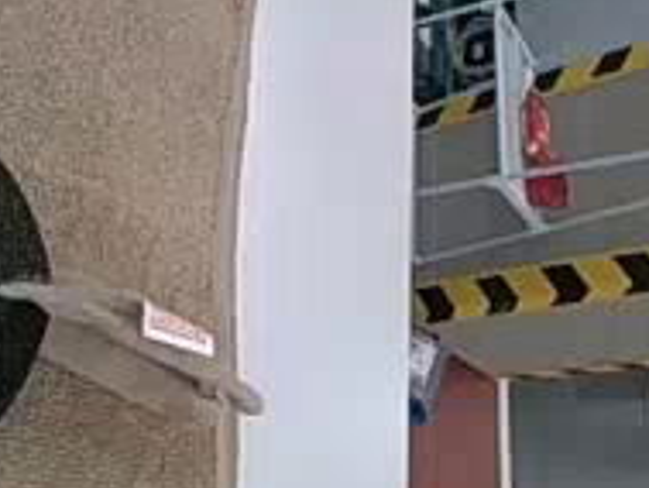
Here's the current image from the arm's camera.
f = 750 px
Prompt: Give me the range from the camera to the point at <269, 348>. (in cm) Tell me briefly.
Response: Roughly 32 cm from the viewpoint.

Prompt: Looking at this photo, would you say the point at <324, 262> is nearer to the camera than the point at <568, 403>?
Response: Yes.

Prompt: Tell me how far into the scene the point at <636, 328> sits, measured from the camera. (in cm) Tell me briefly.
Response: Its depth is about 219 cm.

Prompt: Is the point at <599, 135> less than 100 cm out from the lens?
Response: No.

Prompt: What depth would a depth sensor at the camera report for the point at <430, 328>, in cm? Tell me briefly.
Response: The camera is 229 cm from the point at <430, 328>.

Prompt: What's the z-distance of the point at <602, 70> from the camera, in cm? Tell me briefly.
Response: Looks like 216 cm.

